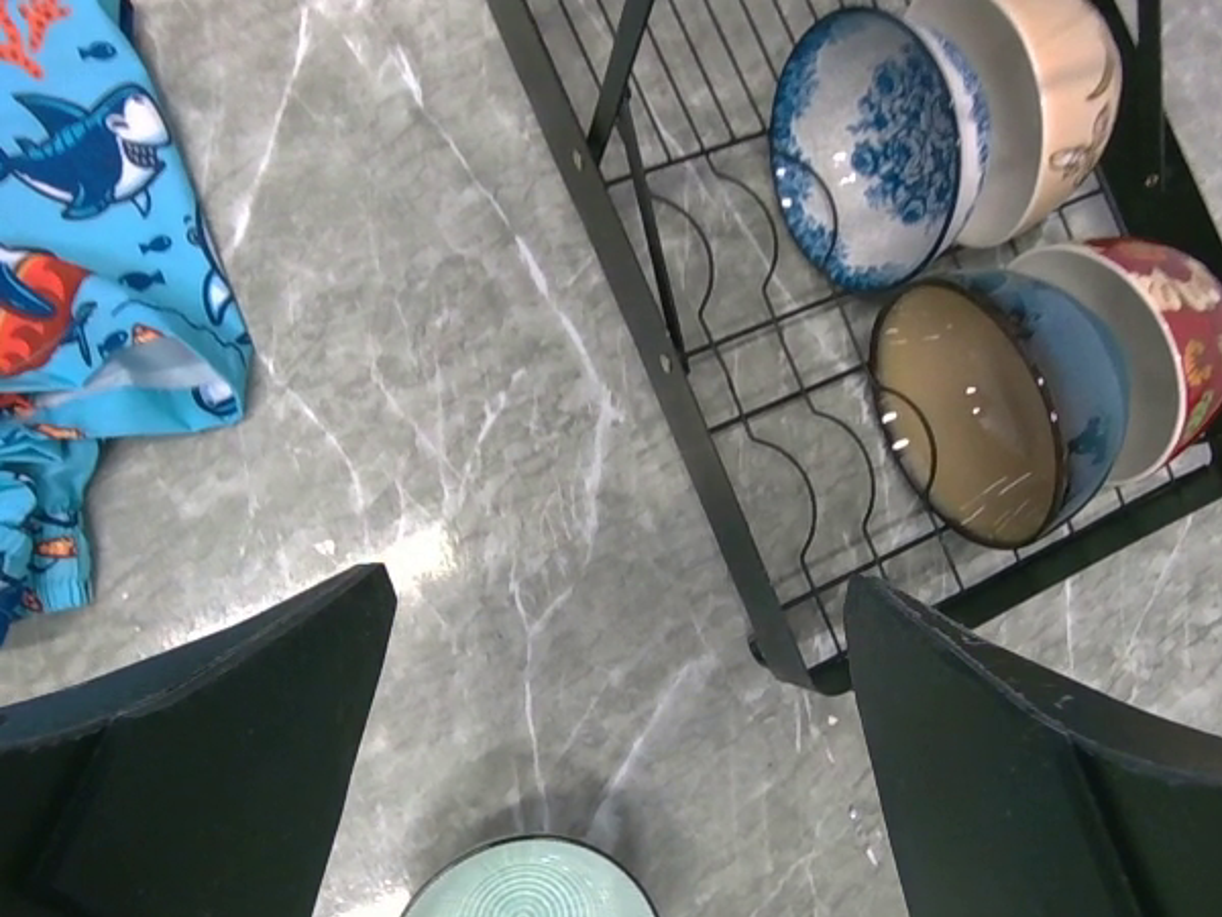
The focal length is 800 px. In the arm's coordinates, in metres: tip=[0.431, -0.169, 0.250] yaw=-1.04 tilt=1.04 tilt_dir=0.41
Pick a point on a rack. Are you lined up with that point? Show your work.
Rack: at (648, 90)
Going straight down, the gripper lands at: (542, 601)
Gap right in the picture ≈ 0.044 m
Gap up in the picture ≈ 0.261 m
Picture right, in the arm's axes = (cos(yaw), sin(yaw)) = (cos(-1.04), sin(-1.04)) = (0.506, -0.862)
Picture up, in the arm's axes = (-sin(yaw), cos(yaw)) = (0.862, 0.506)
Move = gap right * picture right + gap up * picture up = 0.044 * (0.506, -0.862) + 0.261 * (0.862, 0.506) = (0.247, 0.094) m
Goal = tip + move = (0.431, -0.169) + (0.247, 0.094) = (0.678, -0.075) m
Distance to move = sqrt(0.247^2 + 0.094^2) = 0.264 m
Lined up (within 0.02 m)? 0.264 >= 0.02, so no
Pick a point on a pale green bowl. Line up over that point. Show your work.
Pale green bowl: at (536, 905)
Going straight down, the gripper lands at: (542, 601)
Gap right in the picture ≈ 0.000 m
Gap up in the picture ≈ -0.131 m
Picture right, in the arm's axes = (cos(yaw), sin(yaw)) = (cos(-1.04), sin(-1.04)) = (0.506, -0.862)
Picture up, in the arm's axes = (-sin(yaw), cos(yaw)) = (0.862, 0.506)
Move = gap right * picture right + gap up * picture up = 0.000 * (0.506, -0.862) + (-0.131) * (0.862, 0.506) = (-0.113, -0.066) m
Goal = tip + move = (0.431, -0.169) + (-0.113, -0.066) = (0.318, -0.235) m
Distance to move = sqrt((-0.113)^2 + (-0.066)^2) = 0.131 m
Lined up before moving (within 0.02 m)? 0.131 >= 0.02, so no
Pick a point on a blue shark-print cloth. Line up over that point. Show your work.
Blue shark-print cloth: at (125, 337)
Going straight down, the gripper lands at: (542, 601)
Gap right in the picture ≈ -0.170 m
Gap up in the picture ≈ 0.100 m
Picture right, in the arm's axes = (cos(yaw), sin(yaw)) = (cos(-1.04), sin(-1.04)) = (0.506, -0.862)
Picture up, in the arm's axes = (-sin(yaw), cos(yaw)) = (0.862, 0.506)
Move = gap right * picture right + gap up * picture up = -0.170 * (0.506, -0.862) + 0.100 * (0.862, 0.506) = (0.000, 0.197) m
Goal = tip + move = (0.431, -0.169) + (0.000, 0.197) = (0.431, 0.028) m
Distance to move = sqrt(0.000^2 + 0.197^2) = 0.197 m
Lined up before moving (within 0.02 m)? 0.197 >= 0.02, so no
